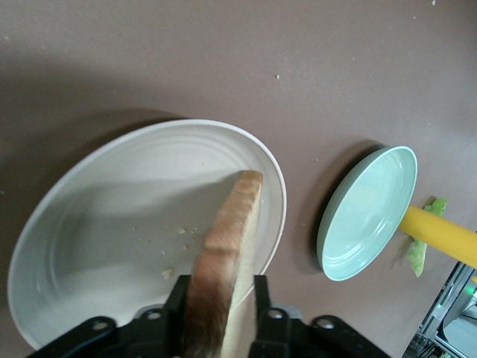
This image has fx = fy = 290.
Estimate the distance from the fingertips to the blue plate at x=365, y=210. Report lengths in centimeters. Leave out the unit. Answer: 31.4
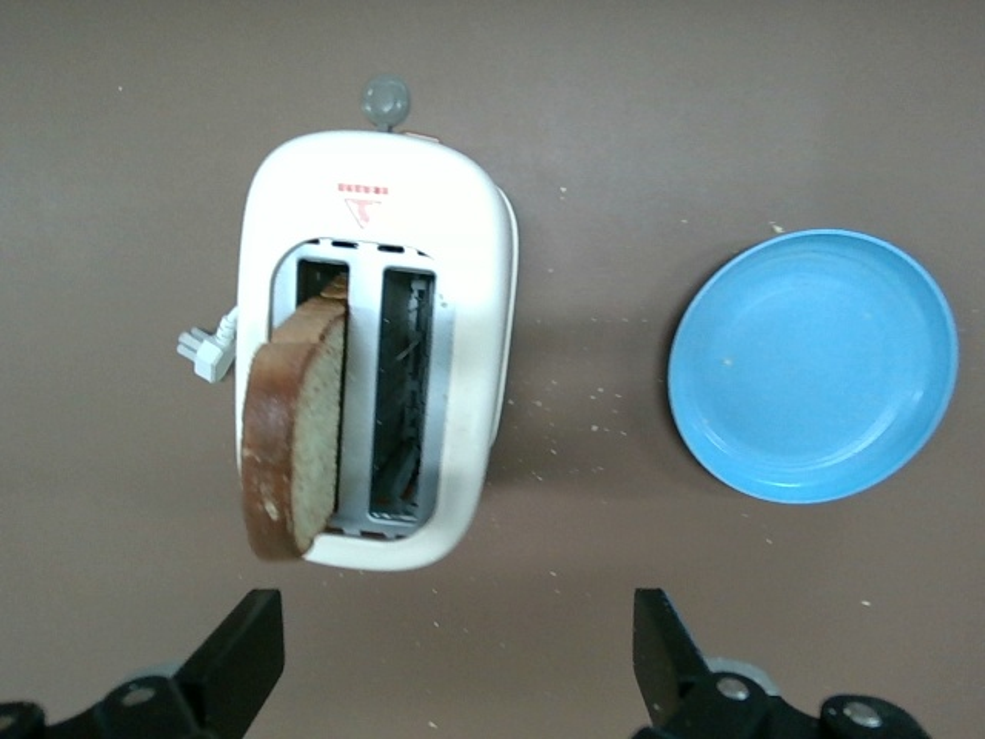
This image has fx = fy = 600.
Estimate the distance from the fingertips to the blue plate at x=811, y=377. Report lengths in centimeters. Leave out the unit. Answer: 37.0
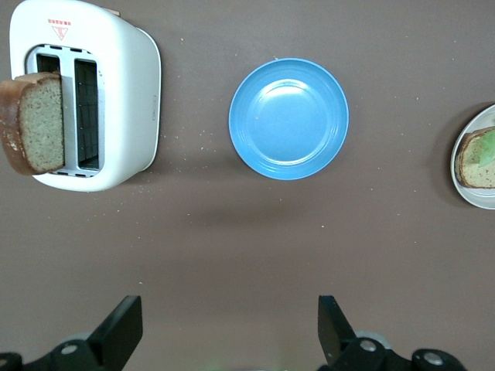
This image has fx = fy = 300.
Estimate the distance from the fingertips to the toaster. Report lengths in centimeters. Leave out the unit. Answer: 31.3
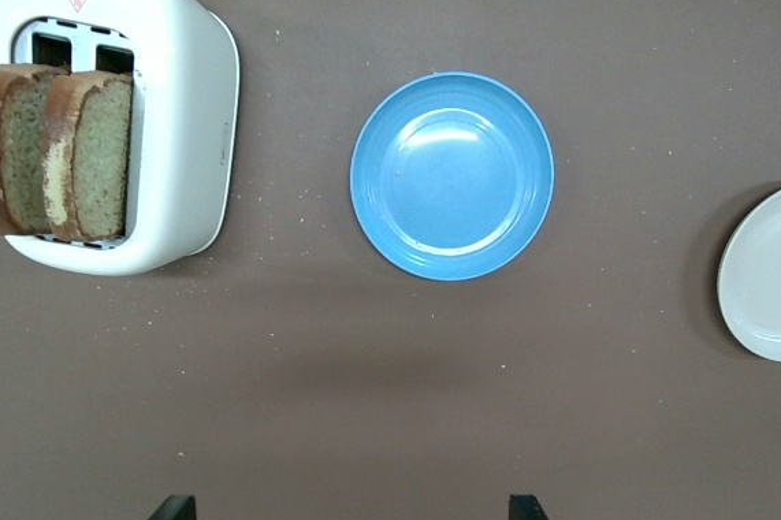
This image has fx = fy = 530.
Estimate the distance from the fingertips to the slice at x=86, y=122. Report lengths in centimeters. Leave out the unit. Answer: 28.2
